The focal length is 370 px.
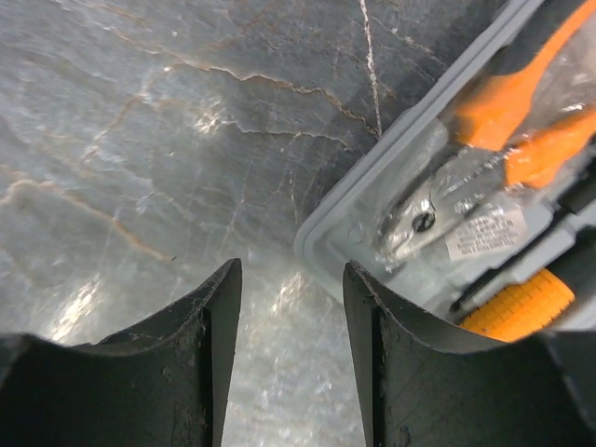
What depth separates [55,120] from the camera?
167 millimetres

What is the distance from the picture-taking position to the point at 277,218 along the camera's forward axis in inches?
6.91

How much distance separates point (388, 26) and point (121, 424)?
0.528 ft

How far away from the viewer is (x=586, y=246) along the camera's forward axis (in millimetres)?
154

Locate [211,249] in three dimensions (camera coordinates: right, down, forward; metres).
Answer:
(-0.042, 0.012, 0.182)

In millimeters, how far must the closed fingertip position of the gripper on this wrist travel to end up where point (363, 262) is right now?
46

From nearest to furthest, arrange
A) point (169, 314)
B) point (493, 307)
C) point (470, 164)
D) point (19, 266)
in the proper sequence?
point (169, 314) → point (470, 164) → point (493, 307) → point (19, 266)

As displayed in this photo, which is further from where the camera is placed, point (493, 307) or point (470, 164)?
point (493, 307)

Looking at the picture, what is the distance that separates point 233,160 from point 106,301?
4.07 inches

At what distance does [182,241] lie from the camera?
0.181 metres

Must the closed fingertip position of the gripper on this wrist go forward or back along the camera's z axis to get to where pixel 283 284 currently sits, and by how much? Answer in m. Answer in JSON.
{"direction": "forward", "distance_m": 0.036}

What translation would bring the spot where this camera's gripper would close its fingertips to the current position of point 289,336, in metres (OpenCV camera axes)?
(-0.002, 0.042, 0.045)

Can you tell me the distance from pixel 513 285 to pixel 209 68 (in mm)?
166

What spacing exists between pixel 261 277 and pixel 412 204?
82mm

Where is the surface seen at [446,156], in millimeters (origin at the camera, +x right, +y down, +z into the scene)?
(59, -27, 144)

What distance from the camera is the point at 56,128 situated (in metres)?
0.168

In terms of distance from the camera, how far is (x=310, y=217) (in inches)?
6.88

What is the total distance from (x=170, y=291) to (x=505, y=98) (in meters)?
0.173

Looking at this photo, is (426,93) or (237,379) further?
(237,379)

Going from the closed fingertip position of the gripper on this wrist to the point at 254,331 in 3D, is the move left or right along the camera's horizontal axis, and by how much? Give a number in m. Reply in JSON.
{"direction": "left", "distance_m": 0.020}

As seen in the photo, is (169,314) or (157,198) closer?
(169,314)

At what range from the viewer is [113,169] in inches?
6.78

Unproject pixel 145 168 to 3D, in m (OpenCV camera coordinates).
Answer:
(-0.071, -0.027, 0.171)

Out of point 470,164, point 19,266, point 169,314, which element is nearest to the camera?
point 169,314

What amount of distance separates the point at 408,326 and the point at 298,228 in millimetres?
101

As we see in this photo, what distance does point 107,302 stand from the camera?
19.3cm

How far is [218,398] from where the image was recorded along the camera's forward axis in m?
0.103
